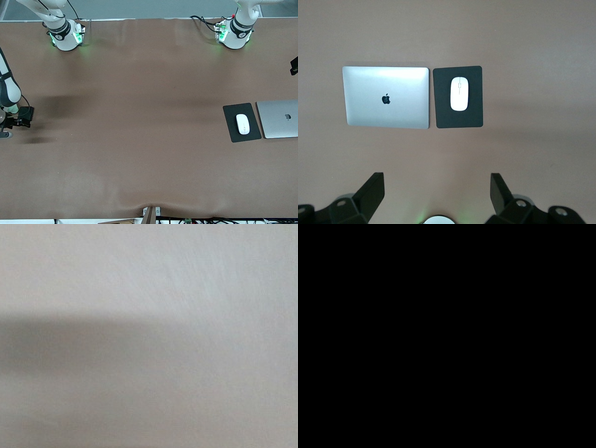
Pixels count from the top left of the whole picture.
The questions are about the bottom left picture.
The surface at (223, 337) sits 199 mm from the camera.
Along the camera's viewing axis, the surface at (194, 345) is 198 mm out.
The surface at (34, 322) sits 191 mm from the camera.
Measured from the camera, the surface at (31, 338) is 192 mm away.
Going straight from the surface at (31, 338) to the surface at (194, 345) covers 83 mm.
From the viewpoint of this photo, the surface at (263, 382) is 203 mm away.
